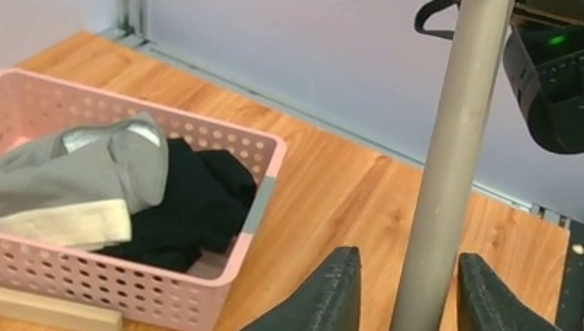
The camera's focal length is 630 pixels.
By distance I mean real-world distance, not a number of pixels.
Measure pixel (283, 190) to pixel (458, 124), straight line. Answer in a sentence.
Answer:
Taking depth into account, pixel (283, 190) and pixel (458, 124) are 60.8 cm apart.
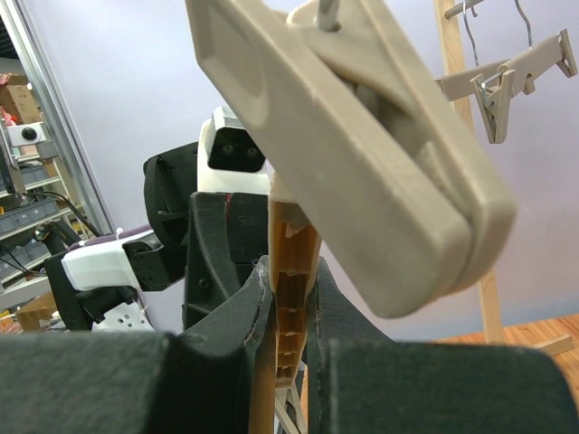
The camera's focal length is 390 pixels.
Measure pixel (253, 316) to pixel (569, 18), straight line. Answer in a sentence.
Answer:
Taking depth into account, pixel (253, 316) and pixel (569, 18) are 75.5 cm apart.
